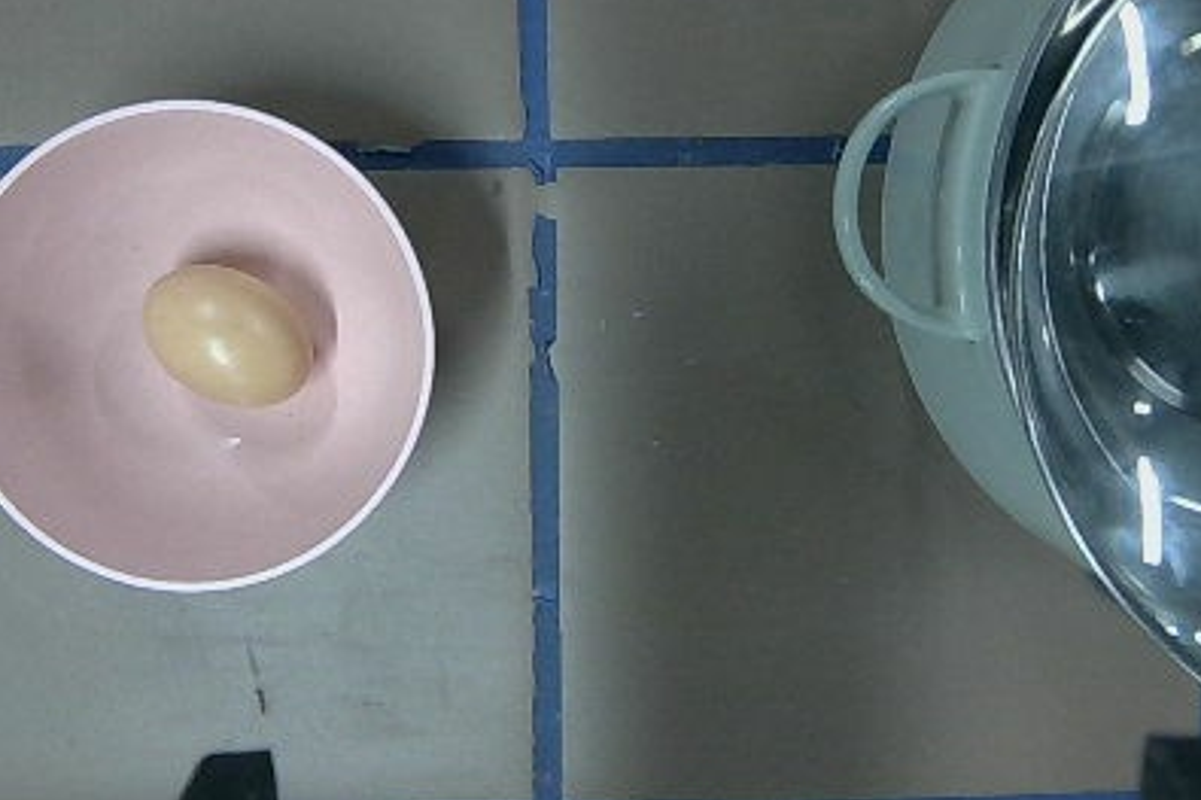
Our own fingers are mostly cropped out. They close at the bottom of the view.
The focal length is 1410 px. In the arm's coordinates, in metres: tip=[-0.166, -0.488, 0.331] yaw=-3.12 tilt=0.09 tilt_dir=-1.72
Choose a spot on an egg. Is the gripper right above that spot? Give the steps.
Egg: pixel (226, 333)
Going straight down, the gripper lands at: (619, 413)
Offset right in the image ≈ -0.126 m
Offset up in the image ≈ 0.034 m
Image right, in the arm's axes = (cos(yaw), sin(yaw)) = (cos(-3.12), sin(-3.12)) = (-1.000, -0.022)
Image up, in the arm's axes = (-sin(yaw), cos(yaw)) = (0.022, -1.000)
Move = offset right × image right + offset up × image up = -0.126 × (-1.000, -0.022) + 0.034 × (0.022, -1.000) = (0.127, -0.031) m
Goal = tip + move = (-0.166, -0.488) + (0.127, -0.031) = (-0.039, -0.519) m
Distance to move = √(0.127² + (-0.031)²) = 0.131 m
Lined up (within 0.02 m)? 0.131 ≥ 0.02, so no
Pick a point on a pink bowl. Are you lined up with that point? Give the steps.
Pink bowl: pixel (159, 485)
Going straight down, the gripper lands at: (619, 413)
Offset right in the image ≈ -0.153 m
Offset up in the image ≈ -0.017 m
Image right, in the arm's axes = (cos(yaw), sin(yaw)) = (cos(-3.12), sin(-3.12)) = (-1.000, -0.022)
Image up, in the arm's axes = (-sin(yaw), cos(yaw)) = (0.022, -1.000)
Move = offset right × image right + offset up × image up = -0.153 × (-1.000, -0.022) + (-0.017) × (0.022, -1.000) = (0.153, 0.020) m
Goal = tip + move = (-0.166, -0.488) + (0.153, 0.020) = (-0.013, -0.468) m
Distance to move = √(0.153² + 0.020²) = 0.154 m
Lined up (within 0.02 m)? 0.154 ≥ 0.02, so no
